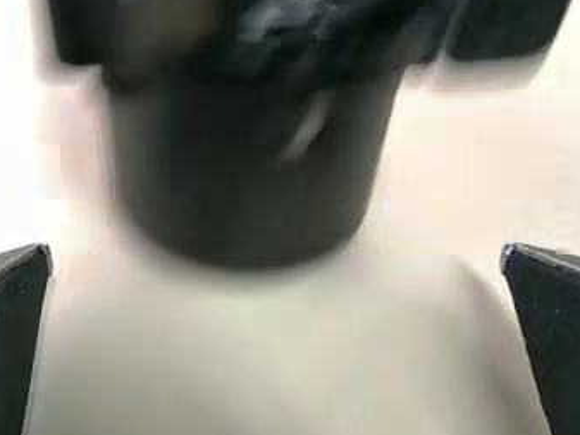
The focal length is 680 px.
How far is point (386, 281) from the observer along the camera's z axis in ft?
0.380

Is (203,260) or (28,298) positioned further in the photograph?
(203,260)

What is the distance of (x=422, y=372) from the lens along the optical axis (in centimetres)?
10.3

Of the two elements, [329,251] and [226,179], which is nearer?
[226,179]

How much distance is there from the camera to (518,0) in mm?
64

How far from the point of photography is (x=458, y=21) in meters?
0.064

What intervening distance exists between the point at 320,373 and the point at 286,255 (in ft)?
0.070

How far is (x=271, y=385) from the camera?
10.1 centimetres

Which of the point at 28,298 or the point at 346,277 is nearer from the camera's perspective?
the point at 28,298

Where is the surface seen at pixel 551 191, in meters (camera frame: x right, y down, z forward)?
(0.048, -0.005, 0.131)

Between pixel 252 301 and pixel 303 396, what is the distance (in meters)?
0.018

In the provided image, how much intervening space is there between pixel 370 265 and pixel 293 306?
0.016 metres

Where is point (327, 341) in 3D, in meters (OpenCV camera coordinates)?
(0.006, 0.019, 0.107)

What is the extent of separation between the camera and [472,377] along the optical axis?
0.345 feet

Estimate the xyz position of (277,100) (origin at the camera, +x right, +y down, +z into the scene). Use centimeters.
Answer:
(-0.2, -1.3, 7.8)

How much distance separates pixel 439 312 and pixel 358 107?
0.127 ft

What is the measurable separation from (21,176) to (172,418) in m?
0.055

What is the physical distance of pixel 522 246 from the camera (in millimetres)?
105

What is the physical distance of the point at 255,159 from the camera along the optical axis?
93 mm

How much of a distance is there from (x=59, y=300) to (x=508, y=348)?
0.072 metres

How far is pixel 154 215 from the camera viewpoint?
0.367 feet
